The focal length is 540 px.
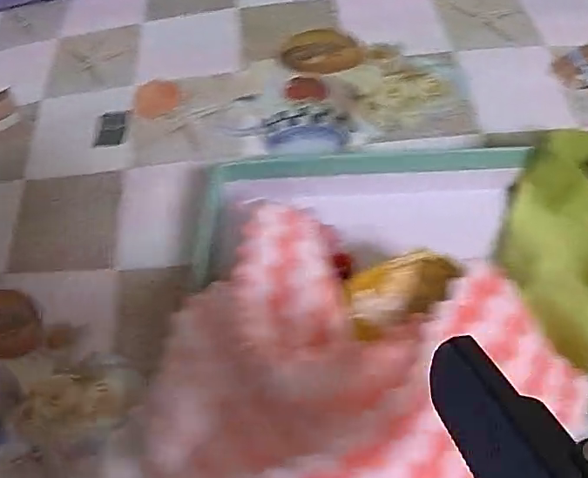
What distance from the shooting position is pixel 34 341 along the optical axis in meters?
0.243

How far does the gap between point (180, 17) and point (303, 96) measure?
0.115 m

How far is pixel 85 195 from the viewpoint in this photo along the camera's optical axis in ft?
0.919

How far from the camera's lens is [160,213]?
0.272 m

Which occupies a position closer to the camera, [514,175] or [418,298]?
[418,298]

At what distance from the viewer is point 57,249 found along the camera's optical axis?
266 mm

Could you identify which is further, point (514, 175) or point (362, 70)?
point (362, 70)

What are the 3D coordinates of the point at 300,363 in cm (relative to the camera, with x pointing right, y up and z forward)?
(0.3, -3.9, 16.7)

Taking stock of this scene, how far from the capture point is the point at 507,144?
28.0 cm

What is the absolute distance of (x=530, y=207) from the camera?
0.252 metres

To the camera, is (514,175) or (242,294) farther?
(514,175)

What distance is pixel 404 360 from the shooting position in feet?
0.561

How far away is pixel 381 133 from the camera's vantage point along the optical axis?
287 mm

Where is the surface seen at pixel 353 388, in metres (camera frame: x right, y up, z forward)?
(0.020, -0.048, 0.166)

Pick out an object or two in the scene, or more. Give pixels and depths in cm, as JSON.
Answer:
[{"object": "tray", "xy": [216, 198], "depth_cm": 24.3}, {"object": "pink chevron cloth", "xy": [334, 447], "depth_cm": 15.5}]

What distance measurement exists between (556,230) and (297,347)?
0.498ft

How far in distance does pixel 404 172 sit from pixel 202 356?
0.423ft

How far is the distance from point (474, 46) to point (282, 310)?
0.723ft
